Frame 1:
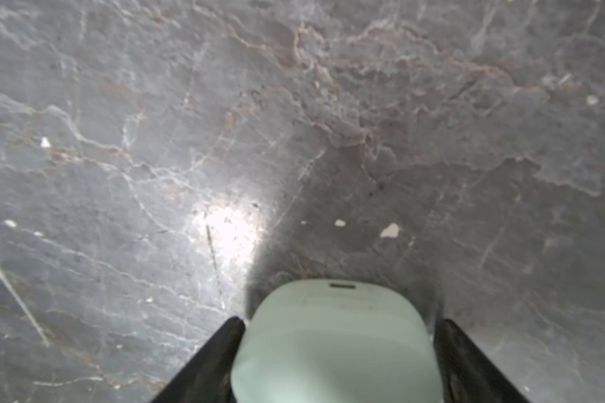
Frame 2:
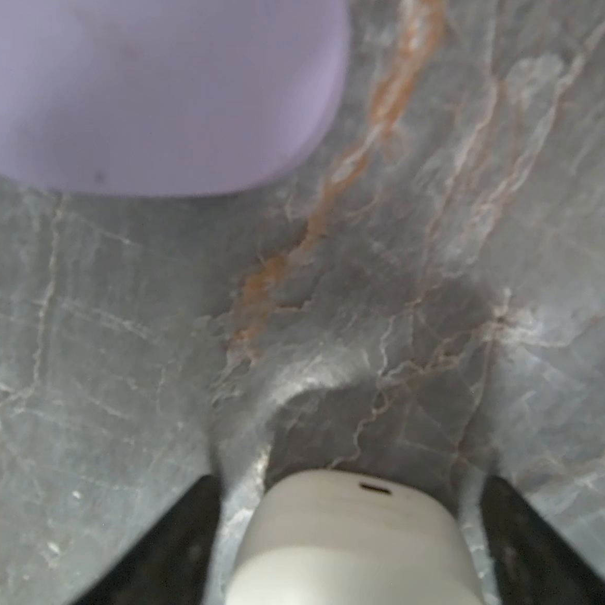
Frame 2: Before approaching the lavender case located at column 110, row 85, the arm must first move 3.0 cm to the left and 9.0 cm up.
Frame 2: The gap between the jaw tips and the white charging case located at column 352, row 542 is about 2.1 cm.
